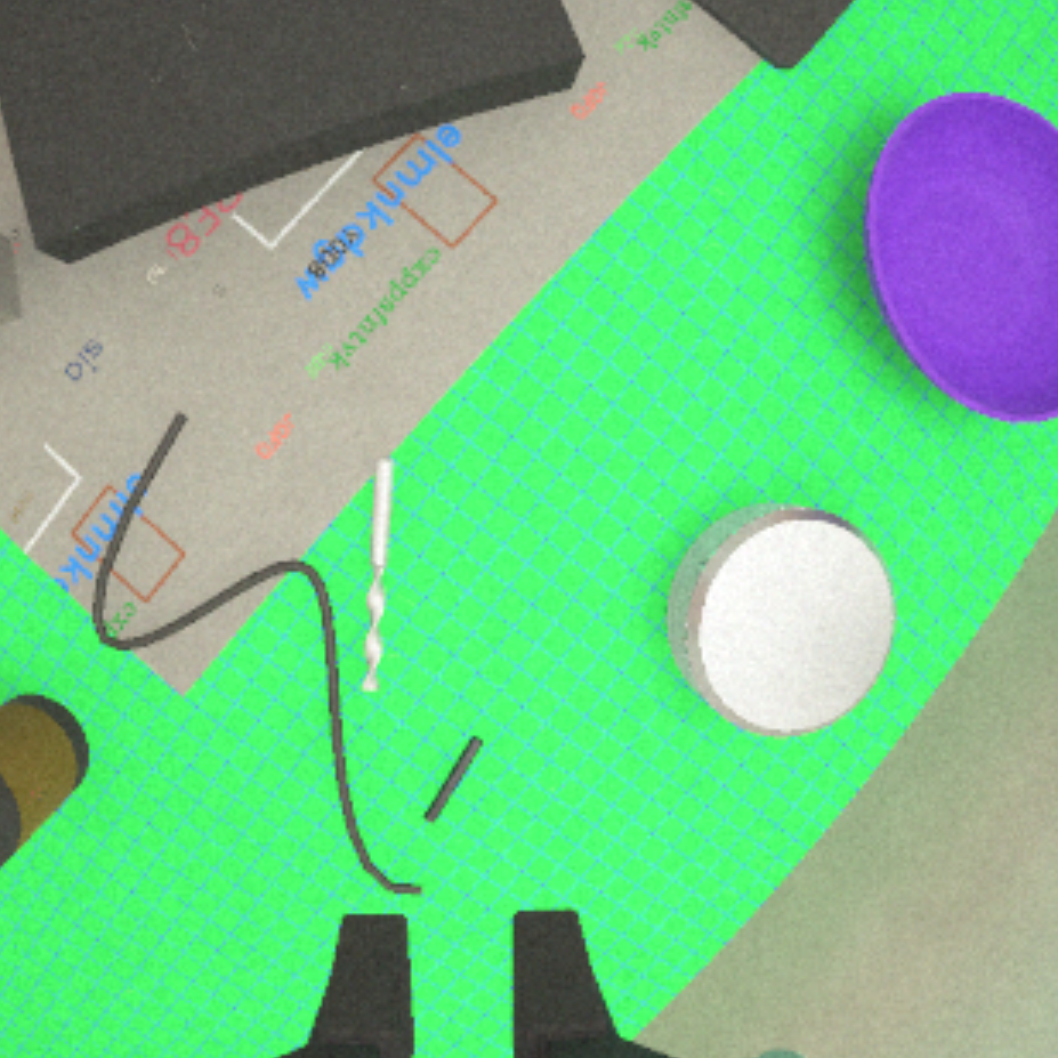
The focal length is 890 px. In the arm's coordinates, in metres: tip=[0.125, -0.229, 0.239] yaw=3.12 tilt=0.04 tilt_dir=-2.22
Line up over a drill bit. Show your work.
Drill bit: pixel (378, 566)
Where the gripper would land: (436, 617)
Gap right in the picture ≈ -0.020 m
Gap up in the picture ≈ 0.021 m
Picture right, in the arm's axes = (cos(yaw), sin(yaw)) = (cos(3.12), sin(3.12)) = (-1.000, 0.022)
Picture up, in the arm's axes = (-sin(yaw), cos(yaw)) = (-0.022, -1.000)
Move = gap right × picture right + gap up × picture up = -0.020 × (-1.000, 0.022) + 0.021 × (-0.022, -1.000) = (0.020, -0.021) m
Target = tip + move = (0.125, -0.229) + (0.020, -0.021) = (0.145, -0.250) m
Distance to move = √(0.020² + (-0.021)²) = 0.029 m
Lined up already (within 0.02 m)? 0.029 ≥ 0.02, so no
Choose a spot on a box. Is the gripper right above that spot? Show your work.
Box: pixel (244, 49)
Where the gripper would land: (436, 617)
Gap right in the picture ≈ -0.061 m
Gap up in the picture ≈ 0.207 m
Picture right, in the arm's axes = (cos(yaw), sin(yaw)) = (cos(3.12), sin(3.12)) = (-1.000, 0.022)
Picture up, in the arm's axes = (-sin(yaw), cos(yaw)) = (-0.022, -1.000)
Move = gap right × picture right + gap up × picture up = -0.061 × (-1.000, 0.022) + 0.207 × (-0.022, -1.000) = (0.056, -0.208) m
Target = tip + move = (0.125, -0.229) + (0.056, -0.208) = (0.181, -0.437) m
Distance to move = √(0.056² + (-0.208)²) = 0.215 m
Lined up (within 0.02 m)? 0.215 ≥ 0.02, so no
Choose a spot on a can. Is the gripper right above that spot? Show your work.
Can: pixel (782, 618)
Where the gripper would land: (436, 617)
Gap right in the picture ≈ 0.122 m
Gap up in the picture ≈ 0.002 m
Picture right, in the arm's axes = (cos(yaw), sin(yaw)) = (cos(3.12), sin(3.12)) = (-1.000, 0.022)
Picture up, in the arm's axes = (-sin(yaw), cos(yaw)) = (-0.022, -1.000)
Move = gap right × picture right + gap up × picture up = 0.122 × (-1.000, 0.022) + 0.002 × (-0.022, -1.000) = (-0.122, 0.001) m
Target = tip + move = (0.125, -0.229) + (-0.122, 0.001) = (0.003, -0.228) m
Distance to move = √((-0.122)² + 0.001²) = 0.122 m
Lined up (within 0.02 m)? 0.122 ≥ 0.02, so no
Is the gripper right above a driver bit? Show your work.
Driver bit: pixel (453, 778)
Where the gripper would land: (436, 617)
Gap right in the picture ≈ 0.005 m
Gap up in the picture ≈ -0.063 m
Picture right, in the arm's axes = (cos(yaw), sin(yaw)) = (cos(3.12), sin(3.12)) = (-1.000, 0.022)
Picture up, in the arm's axes = (-sin(yaw), cos(yaw)) = (-0.022, -1.000)
Move = gap right × picture right + gap up × picture up = 0.005 × (-1.000, 0.022) + (-0.063) × (-0.022, -1.000) = (-0.004, 0.063) m
Target = tip + move = (0.125, -0.229) + (-0.004, 0.063) = (0.121, -0.166) m
Distance to move = √((-0.004)² + 0.063²) = 0.063 m
Lined up (within 0.02 m)? 0.063 ≥ 0.02, so no
